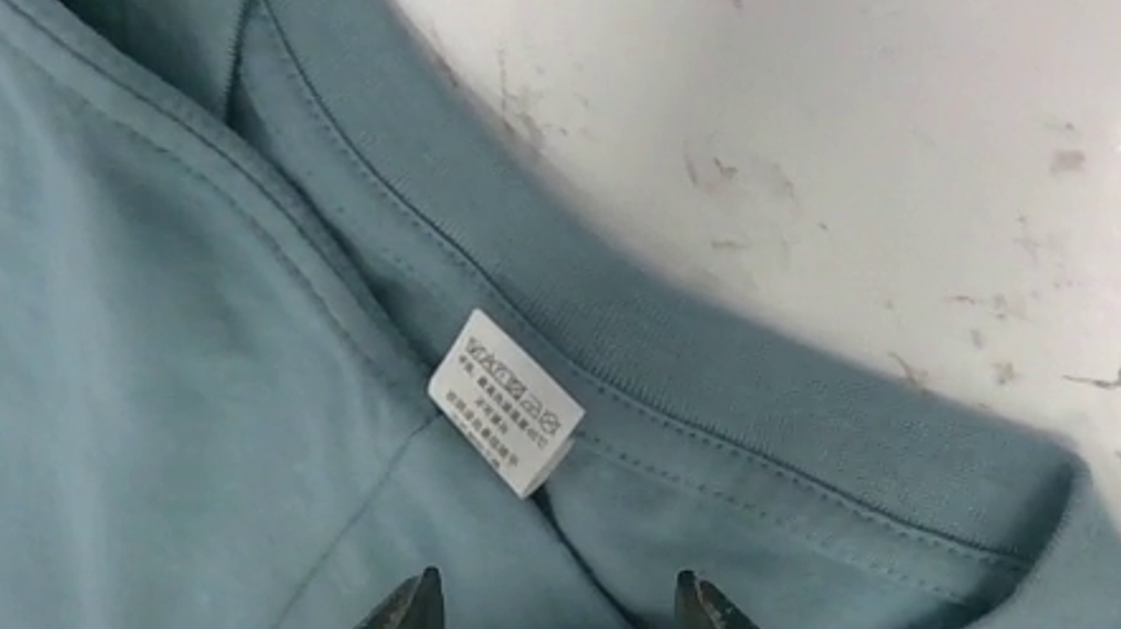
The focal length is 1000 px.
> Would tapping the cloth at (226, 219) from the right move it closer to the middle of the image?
No
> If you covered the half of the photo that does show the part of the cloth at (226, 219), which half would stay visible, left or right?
Right
